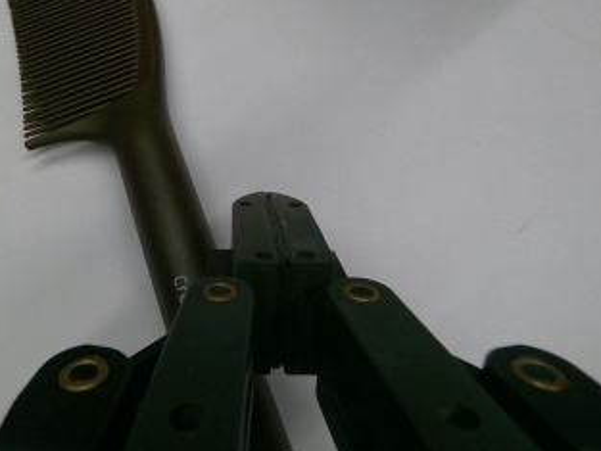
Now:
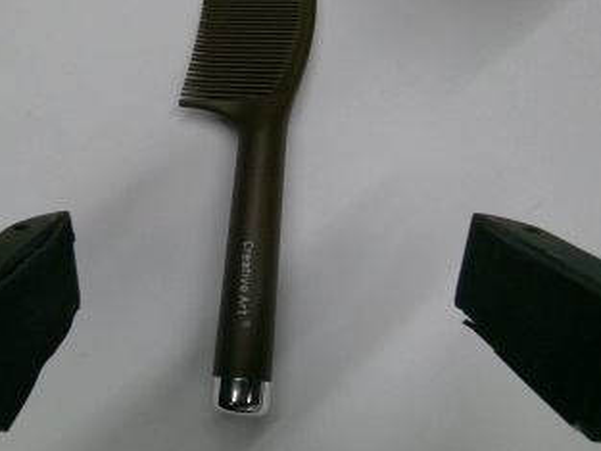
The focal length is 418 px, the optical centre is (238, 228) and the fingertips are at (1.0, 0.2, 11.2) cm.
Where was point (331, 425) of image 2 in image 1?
out of view
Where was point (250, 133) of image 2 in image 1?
[127, 142]
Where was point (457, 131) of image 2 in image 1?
[417, 131]
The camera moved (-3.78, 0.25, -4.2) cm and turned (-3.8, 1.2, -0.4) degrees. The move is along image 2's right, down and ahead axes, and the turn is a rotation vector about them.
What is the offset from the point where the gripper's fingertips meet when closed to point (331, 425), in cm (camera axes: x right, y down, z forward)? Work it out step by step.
Match in image 1: out of view, so can't triangulate
Depth by eye ≈ 14.2 cm
Right of the camera = (x - centre x) × depth / focal length = (331 - 238) × 14.2 / 418 = 3.2 cm
Down from the camera = (y - centre y) × depth / focal length = (425 - 228) × 14.2 / 418 = 6.7 cm
From the fingertips = (right, down, depth) - fingertips = (3.2, 6.7, 14.2) - (1.0, 0.2, 11.2) = (2.2, 6.5, 3.0) cm
Between the fingers? no
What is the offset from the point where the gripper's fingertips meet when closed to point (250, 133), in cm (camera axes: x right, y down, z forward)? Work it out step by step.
Match in image 1: (127, 142)
Lens distortion: small
Corrected for the turn = (127, 142) rotated by (3.8, -1.2, 0.4) degrees = (116, 111)
Parallax in x = 116 - 250 = -134 px
Pixels from centre = 116 - 238 = -122 px
Depth = (focal length × move right - pixels from centre × move ahead) / parallax = (418 × (-3.78) - (-122) × (-4.2)) / (-134) = (-1580.04 - 512.4) / (-134) = -2092.44 / (-134) = 15.6 cm
Right of the camera = (x - centre x) × depth / focal length = (250 - 238) × 15.6 / 418 = 0.4 cm
Down from the camera = (y - centre y) × depth / focal length = (133 - 228) × 15.6 / 418 = -3.5 cm
From the fingertips = (right, down, depth) - fingertips = (0.4, -3.5, 15.6) - (1.0, 0.2, 11.2) = (-0.6, -3.7, 4.4) cm
Between the fingers? no
